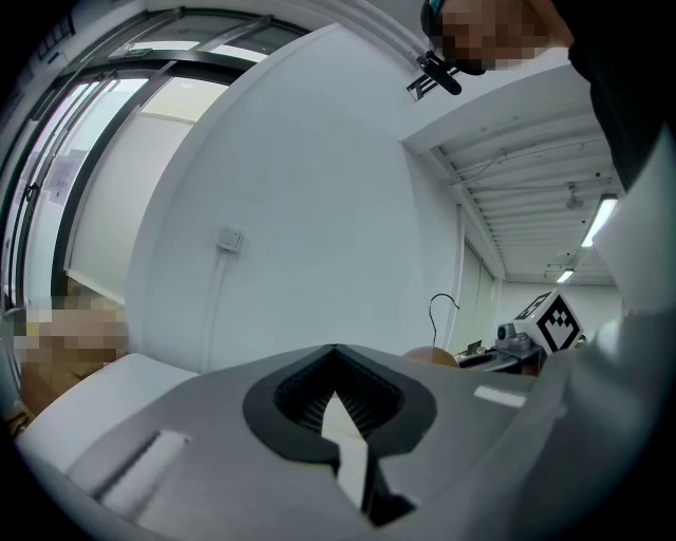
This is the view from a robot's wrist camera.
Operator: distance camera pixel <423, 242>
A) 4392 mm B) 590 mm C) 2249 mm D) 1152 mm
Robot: D) 1152 mm
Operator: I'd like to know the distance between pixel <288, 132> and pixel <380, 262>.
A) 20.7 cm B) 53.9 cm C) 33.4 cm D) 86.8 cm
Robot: D) 86.8 cm
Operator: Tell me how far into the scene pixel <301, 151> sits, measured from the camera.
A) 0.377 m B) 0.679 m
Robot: B) 0.679 m
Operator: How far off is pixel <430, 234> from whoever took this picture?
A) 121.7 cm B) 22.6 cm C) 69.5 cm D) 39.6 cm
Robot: A) 121.7 cm
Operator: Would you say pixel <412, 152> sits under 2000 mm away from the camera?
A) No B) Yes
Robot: B) Yes
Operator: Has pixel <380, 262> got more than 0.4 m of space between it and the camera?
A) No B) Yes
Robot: B) Yes
